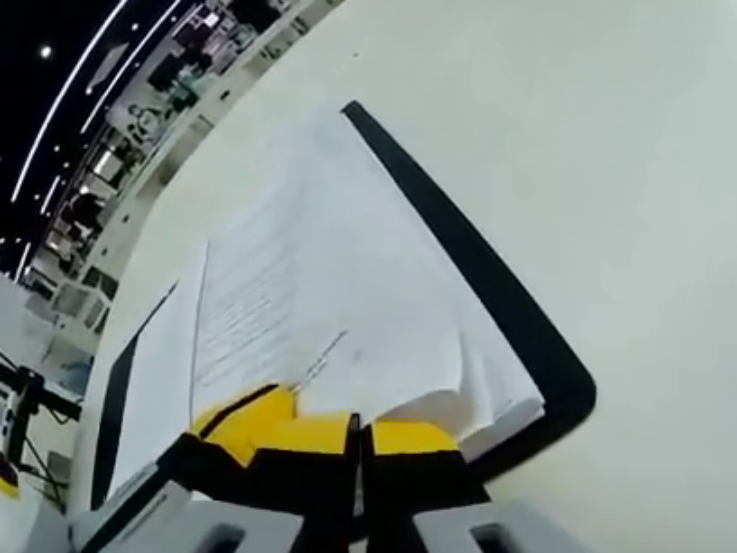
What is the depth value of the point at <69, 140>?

~427.3 cm

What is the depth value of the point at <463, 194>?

~17.5 cm

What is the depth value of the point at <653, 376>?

~8.5 cm

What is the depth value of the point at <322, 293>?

~19.1 cm

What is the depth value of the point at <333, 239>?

~21.2 cm

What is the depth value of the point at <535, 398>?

~10.0 cm

